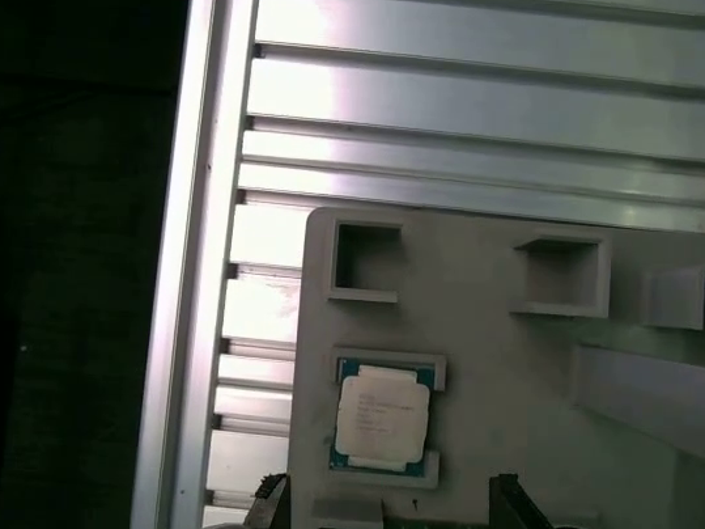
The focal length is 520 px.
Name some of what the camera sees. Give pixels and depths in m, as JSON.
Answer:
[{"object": "cpu", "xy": [385, 417], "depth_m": 0.246}, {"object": "grey fixture", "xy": [505, 384], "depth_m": 0.262}]

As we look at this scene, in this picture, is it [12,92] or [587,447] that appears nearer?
[587,447]

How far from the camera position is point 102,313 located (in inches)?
43.36

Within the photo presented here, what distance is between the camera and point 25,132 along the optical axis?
1.14 meters

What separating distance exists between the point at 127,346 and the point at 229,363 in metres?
0.93

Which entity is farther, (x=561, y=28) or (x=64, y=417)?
(x=64, y=417)

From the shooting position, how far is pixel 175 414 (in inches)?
10.71

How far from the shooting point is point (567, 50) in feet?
0.92

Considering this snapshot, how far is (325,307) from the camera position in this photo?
0.27 metres

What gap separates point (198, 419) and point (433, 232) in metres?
0.16

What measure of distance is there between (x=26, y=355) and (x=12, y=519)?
348 mm

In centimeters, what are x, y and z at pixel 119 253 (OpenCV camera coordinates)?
(-49.7, -2.3, 110.9)

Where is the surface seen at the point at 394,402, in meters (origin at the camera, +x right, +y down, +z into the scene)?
(0.020, 0.067, 0.247)

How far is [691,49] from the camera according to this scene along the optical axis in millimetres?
279

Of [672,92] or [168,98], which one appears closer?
[672,92]

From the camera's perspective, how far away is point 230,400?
0.889 feet

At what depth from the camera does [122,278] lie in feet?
3.63

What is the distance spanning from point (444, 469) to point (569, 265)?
12.1cm
